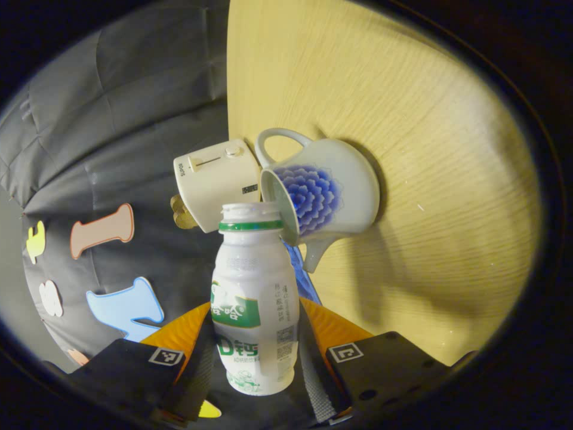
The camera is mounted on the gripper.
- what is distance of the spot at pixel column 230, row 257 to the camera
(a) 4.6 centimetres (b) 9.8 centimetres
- b
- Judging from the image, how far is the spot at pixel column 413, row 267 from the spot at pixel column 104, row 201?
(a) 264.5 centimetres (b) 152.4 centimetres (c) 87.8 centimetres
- c
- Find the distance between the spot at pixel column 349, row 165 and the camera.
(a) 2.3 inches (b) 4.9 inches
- b
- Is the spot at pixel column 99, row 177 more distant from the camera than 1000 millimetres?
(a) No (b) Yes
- a
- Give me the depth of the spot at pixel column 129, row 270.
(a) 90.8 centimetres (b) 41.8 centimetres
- b
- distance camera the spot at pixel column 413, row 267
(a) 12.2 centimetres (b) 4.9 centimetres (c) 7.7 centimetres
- a
